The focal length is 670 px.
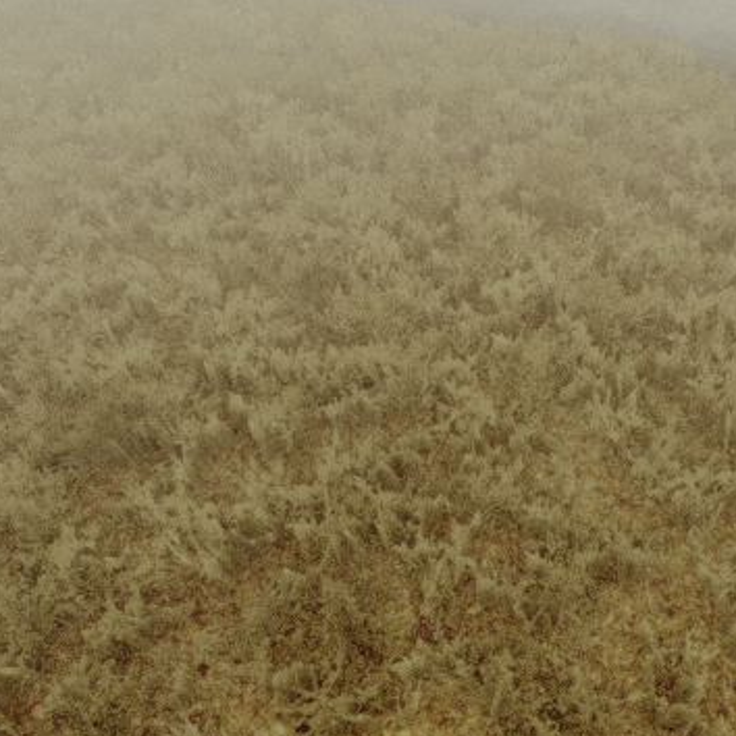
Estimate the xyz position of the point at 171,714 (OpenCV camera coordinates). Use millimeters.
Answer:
(-1048, 1926, 3915)

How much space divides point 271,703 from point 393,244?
3531 millimetres

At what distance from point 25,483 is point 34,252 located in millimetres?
3218

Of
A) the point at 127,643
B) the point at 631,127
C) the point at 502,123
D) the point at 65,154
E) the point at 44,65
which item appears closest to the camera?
the point at 127,643

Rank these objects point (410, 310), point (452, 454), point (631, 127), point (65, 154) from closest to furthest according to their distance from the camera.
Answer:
point (452, 454)
point (410, 310)
point (631, 127)
point (65, 154)

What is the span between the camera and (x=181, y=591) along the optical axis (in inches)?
175

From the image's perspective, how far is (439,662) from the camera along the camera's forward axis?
3.68 meters

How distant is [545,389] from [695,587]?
5.73 ft

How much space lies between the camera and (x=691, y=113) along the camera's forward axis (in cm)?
717

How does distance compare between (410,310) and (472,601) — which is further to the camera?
(410,310)

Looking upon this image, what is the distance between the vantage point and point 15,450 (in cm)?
546

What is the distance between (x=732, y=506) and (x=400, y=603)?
2311 millimetres

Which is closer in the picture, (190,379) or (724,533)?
(724,533)

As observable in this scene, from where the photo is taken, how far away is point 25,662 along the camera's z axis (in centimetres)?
421

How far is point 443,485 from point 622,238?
2.86 m

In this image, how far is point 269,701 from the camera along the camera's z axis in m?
3.85

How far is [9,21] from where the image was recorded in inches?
435

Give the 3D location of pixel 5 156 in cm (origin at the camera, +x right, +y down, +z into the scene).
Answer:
(-391, -234, 832)

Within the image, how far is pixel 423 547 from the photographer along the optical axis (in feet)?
12.4

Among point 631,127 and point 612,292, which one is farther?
point 631,127

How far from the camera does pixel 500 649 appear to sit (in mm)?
3702

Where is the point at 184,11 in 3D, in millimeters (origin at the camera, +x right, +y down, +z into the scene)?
(-2685, -5452, 10977)

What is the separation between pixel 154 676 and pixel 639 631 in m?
2.77
